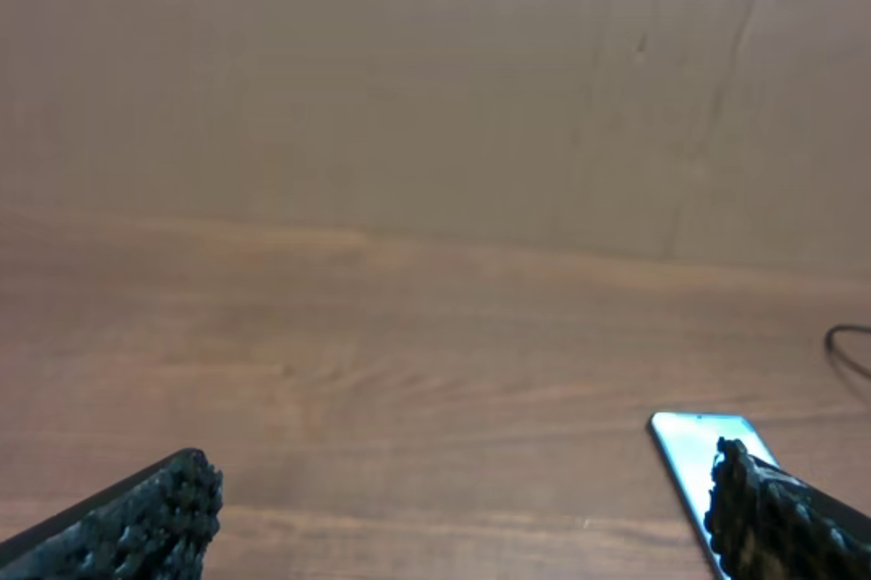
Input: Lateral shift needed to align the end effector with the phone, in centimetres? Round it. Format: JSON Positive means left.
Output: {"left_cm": -15}
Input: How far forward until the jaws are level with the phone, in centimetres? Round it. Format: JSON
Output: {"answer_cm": 22}
